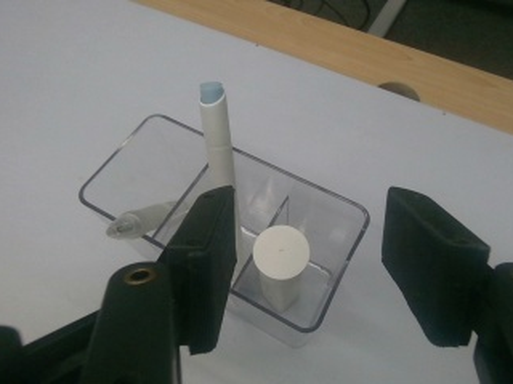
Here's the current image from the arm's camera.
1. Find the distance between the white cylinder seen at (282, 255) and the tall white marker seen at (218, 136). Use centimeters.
6.2 centimeters
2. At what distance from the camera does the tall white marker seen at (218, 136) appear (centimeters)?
16.2 centimeters
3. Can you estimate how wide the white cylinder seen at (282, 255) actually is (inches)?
0.9 inches
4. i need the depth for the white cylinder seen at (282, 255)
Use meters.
0.160 meters
